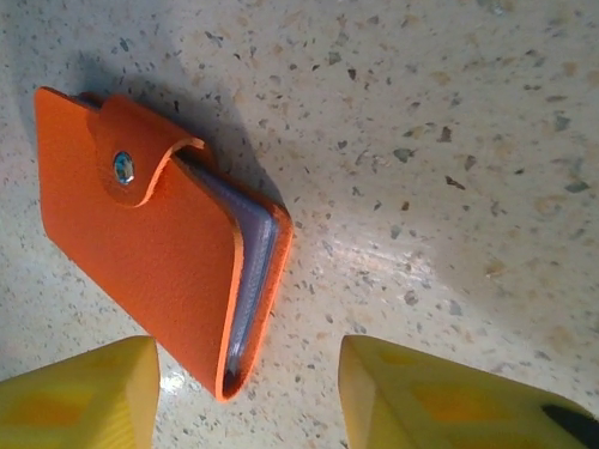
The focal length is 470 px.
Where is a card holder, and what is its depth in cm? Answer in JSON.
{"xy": [137, 205], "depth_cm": 13.8}
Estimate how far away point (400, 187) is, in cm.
10.4
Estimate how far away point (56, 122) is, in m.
0.16
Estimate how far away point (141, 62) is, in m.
0.15
